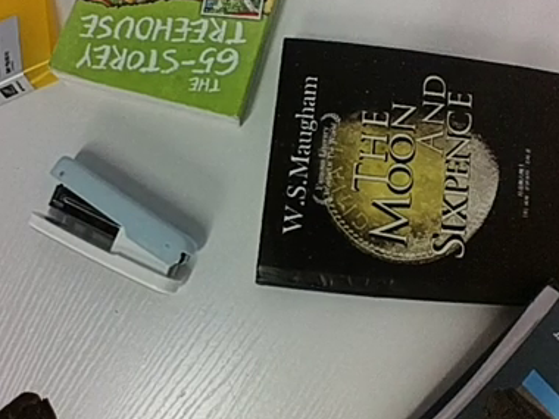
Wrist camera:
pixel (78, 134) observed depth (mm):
324
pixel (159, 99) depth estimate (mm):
304
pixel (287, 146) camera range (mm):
300
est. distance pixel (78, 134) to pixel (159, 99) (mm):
68
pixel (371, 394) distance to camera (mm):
302
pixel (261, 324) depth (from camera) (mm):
308
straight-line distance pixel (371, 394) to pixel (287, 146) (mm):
163
